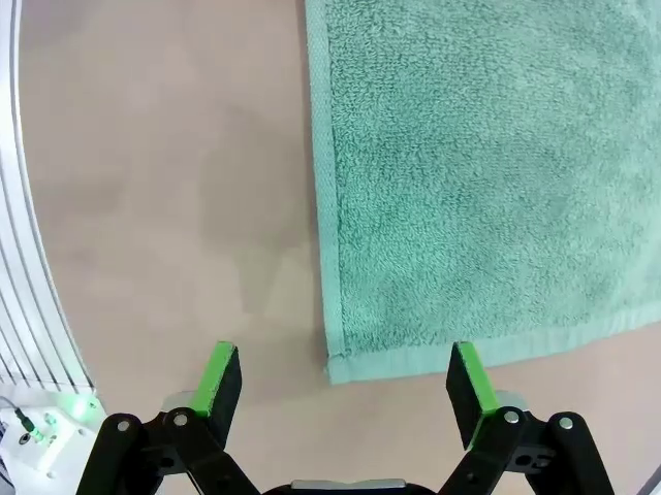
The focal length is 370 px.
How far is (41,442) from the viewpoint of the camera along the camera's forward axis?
307mm

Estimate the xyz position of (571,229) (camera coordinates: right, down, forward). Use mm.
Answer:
(116, -13, 156)

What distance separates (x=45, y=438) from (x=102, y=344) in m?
0.319

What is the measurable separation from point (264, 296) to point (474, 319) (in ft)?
0.325

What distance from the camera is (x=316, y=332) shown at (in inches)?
6.61

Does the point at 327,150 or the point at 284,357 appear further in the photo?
the point at 284,357

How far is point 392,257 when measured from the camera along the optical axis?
0.155 metres

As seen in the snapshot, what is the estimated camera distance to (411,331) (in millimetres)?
171

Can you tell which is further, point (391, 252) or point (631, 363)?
point (631, 363)

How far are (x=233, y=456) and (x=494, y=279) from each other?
178mm

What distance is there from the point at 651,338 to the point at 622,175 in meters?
0.137

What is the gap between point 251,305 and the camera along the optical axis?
16.1 centimetres

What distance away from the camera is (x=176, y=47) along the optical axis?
11.8 centimetres

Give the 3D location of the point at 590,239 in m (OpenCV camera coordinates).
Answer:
(0.131, -0.008, 0.159)

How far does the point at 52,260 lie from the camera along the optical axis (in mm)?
146

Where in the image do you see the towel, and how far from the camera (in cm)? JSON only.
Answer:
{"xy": [484, 175], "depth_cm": 14.4}

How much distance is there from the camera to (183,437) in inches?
3.30

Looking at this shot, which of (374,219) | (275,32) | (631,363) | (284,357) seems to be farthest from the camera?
(631,363)
